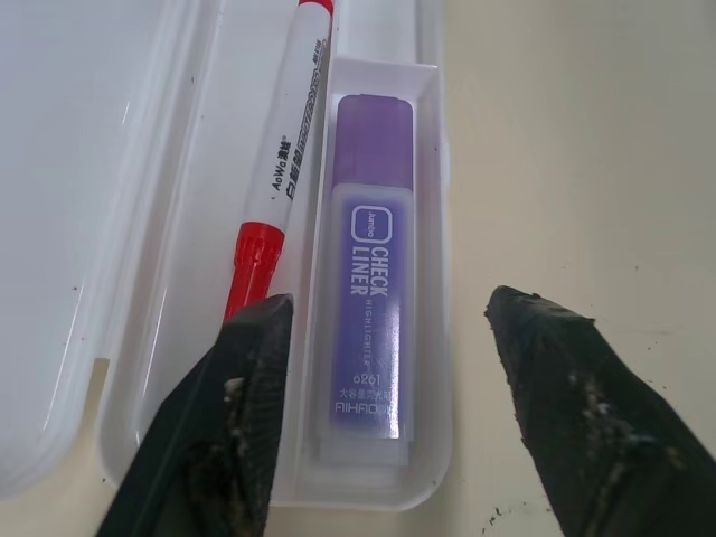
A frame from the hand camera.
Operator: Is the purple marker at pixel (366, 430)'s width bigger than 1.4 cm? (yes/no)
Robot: yes
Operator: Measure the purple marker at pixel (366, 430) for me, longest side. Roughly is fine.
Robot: 12 cm
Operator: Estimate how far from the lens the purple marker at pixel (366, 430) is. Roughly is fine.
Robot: 12 cm
